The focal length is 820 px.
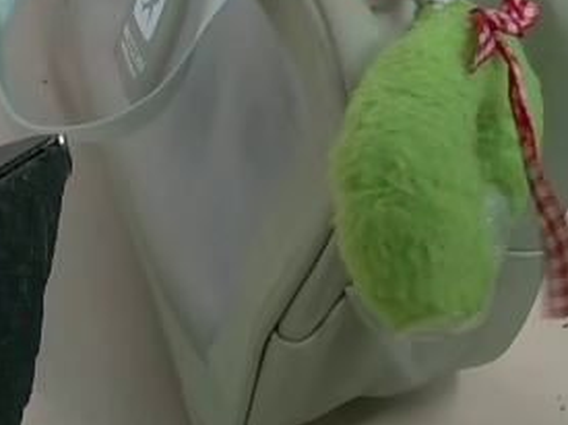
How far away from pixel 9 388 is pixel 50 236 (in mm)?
21

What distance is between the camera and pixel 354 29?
0.514ft

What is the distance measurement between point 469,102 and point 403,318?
4.0 cm

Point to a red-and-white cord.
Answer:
(538,159)

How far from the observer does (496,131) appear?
149 mm

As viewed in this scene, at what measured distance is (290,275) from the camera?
180 millimetres

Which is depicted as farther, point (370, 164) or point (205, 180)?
point (205, 180)

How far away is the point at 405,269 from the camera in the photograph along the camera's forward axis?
0.136 meters

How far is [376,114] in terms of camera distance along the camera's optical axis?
0.454 feet

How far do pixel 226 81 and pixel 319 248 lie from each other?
54 millimetres

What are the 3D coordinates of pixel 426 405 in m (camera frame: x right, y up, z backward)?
(0.046, -0.061, -0.268)

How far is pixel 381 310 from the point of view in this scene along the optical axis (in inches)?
5.57

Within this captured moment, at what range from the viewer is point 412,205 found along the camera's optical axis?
134 millimetres

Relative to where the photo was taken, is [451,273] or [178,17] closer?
[451,273]

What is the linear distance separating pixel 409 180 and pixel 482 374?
0.164 metres

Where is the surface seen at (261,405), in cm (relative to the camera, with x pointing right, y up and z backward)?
(-0.5, -4.8, -21.0)

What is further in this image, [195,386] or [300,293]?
[195,386]

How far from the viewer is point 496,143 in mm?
149
